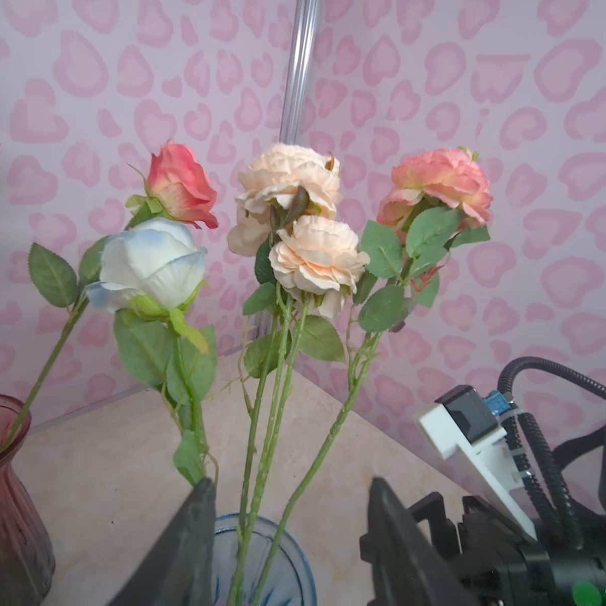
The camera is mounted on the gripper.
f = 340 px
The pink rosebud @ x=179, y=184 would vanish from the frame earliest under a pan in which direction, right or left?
right
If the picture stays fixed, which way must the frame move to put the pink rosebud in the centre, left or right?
left
